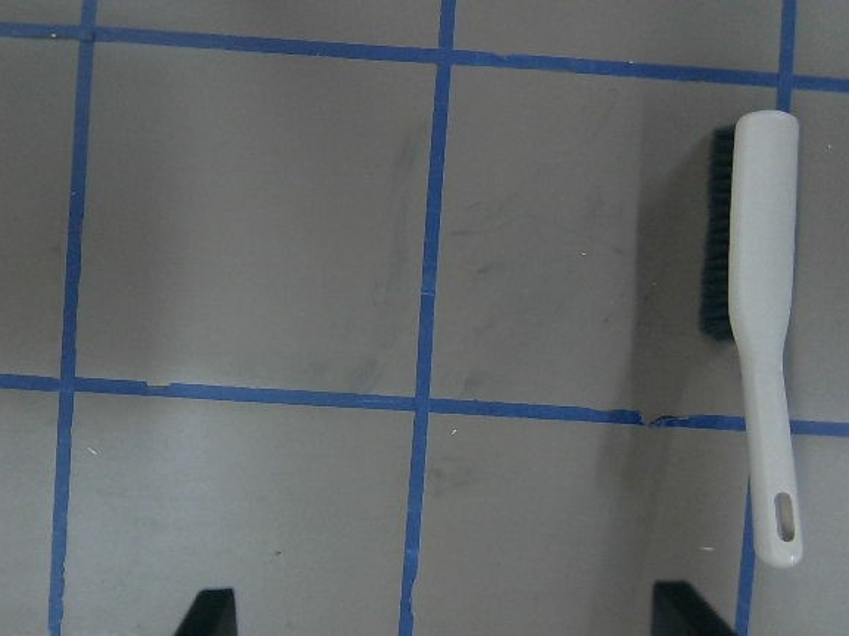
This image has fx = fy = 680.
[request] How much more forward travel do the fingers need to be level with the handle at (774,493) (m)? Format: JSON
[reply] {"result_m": 0.23}
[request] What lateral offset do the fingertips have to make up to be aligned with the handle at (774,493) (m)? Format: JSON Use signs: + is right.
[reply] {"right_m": 0.21}
